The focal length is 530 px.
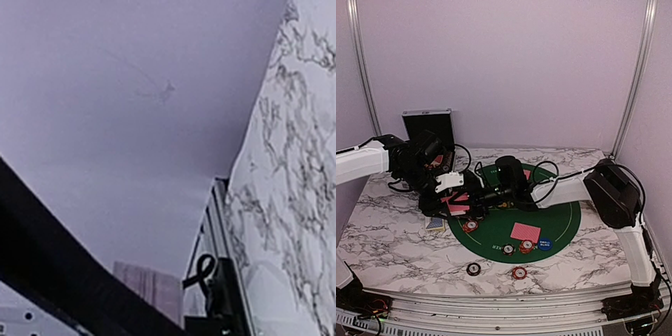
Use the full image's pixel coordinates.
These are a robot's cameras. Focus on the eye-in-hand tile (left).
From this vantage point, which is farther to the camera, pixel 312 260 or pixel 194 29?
pixel 194 29

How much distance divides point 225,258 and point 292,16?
0.814 ft

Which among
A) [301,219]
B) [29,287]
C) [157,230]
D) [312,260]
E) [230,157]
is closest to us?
[29,287]

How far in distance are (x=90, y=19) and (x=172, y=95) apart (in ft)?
0.394

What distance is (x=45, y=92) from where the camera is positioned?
1.860 feet

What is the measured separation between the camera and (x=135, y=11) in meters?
0.518

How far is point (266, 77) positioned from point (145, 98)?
0.137m

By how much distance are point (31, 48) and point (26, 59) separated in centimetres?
1.3

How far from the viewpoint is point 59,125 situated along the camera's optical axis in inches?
23.22

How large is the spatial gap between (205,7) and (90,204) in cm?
28.1

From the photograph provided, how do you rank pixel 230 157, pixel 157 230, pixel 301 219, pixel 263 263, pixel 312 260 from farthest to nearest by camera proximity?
pixel 157 230 → pixel 230 157 → pixel 263 263 → pixel 301 219 → pixel 312 260

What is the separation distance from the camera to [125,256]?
2.316ft

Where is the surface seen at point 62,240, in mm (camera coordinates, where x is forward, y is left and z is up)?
(104, 21, -14)

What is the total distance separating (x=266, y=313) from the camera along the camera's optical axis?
16.15 inches

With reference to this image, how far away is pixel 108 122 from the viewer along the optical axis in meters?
0.591

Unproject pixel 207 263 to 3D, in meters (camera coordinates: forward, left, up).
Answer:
(0.561, -0.042, -0.101)

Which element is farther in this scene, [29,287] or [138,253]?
[138,253]

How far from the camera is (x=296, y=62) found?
425 mm

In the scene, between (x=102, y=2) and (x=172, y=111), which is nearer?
(x=102, y=2)

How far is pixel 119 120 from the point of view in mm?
589

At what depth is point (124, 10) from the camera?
1.696 feet

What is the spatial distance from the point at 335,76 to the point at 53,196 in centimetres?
40.3

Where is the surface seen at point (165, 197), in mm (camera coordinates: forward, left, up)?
(651, 3, -37)
